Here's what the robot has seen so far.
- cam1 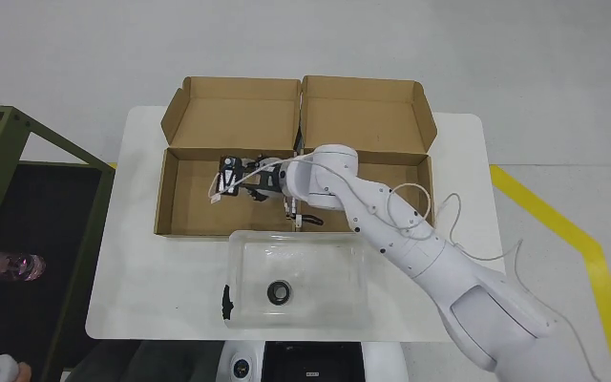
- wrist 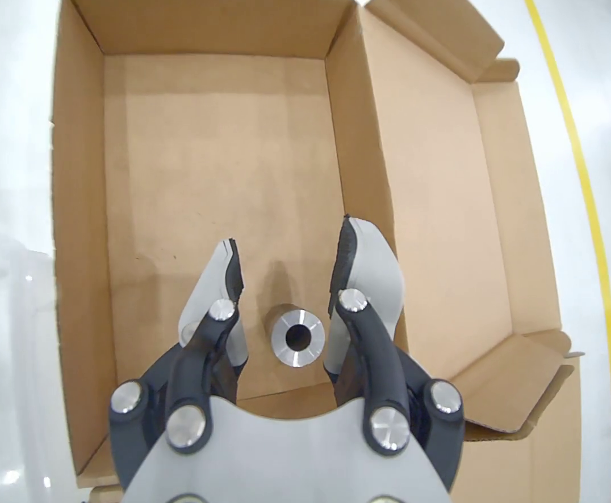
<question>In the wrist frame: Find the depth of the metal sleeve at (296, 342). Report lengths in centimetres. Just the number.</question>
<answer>19.3</answer>
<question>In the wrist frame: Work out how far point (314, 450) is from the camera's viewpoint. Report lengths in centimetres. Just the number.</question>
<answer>5.6</answer>
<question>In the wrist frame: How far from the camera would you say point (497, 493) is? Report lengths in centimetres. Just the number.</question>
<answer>24.1</answer>
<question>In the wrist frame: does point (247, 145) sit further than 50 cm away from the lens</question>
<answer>no</answer>
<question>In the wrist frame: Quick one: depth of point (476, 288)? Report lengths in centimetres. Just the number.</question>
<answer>25.8</answer>
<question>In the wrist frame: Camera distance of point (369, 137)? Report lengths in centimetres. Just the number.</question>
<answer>20.7</answer>
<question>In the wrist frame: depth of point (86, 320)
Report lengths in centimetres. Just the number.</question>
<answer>17.1</answer>
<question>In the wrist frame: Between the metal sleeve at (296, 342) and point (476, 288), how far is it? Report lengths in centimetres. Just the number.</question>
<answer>18.4</answer>
